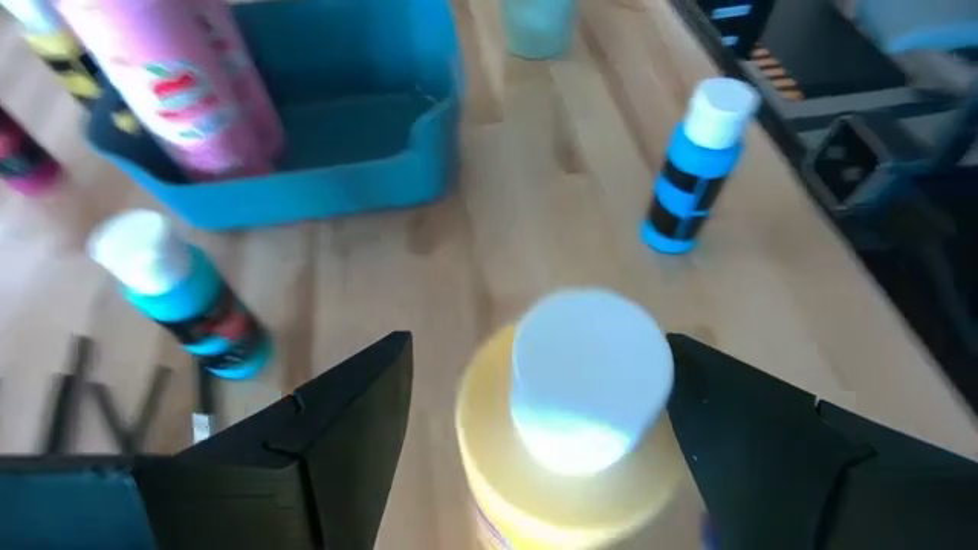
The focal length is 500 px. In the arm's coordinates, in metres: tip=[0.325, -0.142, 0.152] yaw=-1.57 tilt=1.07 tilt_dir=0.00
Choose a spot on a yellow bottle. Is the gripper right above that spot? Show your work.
Yellow bottle: at (569, 411)
Going straight down, the gripper lands at: (537, 365)
Error right in the picture ≈ 0.002 m
Error up in the picture ≈ -0.023 m
Picture right, in the arm's axes = (cos(yaw), sin(yaw)) = (cos(-1.57), sin(-1.57)) = (0.001, -1.000)
Picture up, in the arm's axes = (-sin(yaw), cos(yaw)) = (1.000, 0.001)
Move = error right × picture right + error up × picture up = 0.002 × (0.001, -1.000) + (-0.023) × (1.000, 0.001) = (-0.023, -0.002) m
Target = tip + move = (0.325, -0.142) + (-0.023, -0.002) = (0.302, -0.144) m
Distance to move = √((-0.023)² + (-0.002)²) = 0.023 m
Lined up (within 0.02 m)? 0.023 ≥ 0.02, so no
